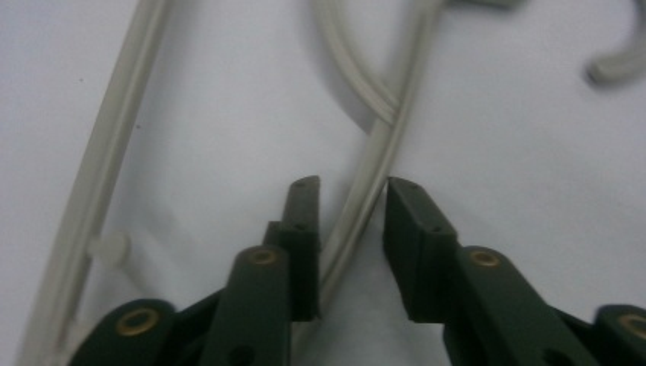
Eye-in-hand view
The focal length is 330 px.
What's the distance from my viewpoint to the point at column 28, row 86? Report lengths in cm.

Estimated at 12.4 cm.

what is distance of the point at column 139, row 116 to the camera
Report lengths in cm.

It's about 12.1 cm away.

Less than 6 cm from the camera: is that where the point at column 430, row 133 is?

no

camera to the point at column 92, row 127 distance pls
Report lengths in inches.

That's 4.7 in.

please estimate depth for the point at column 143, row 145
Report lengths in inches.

4.7 in, roughly.

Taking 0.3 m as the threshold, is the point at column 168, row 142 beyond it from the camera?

no

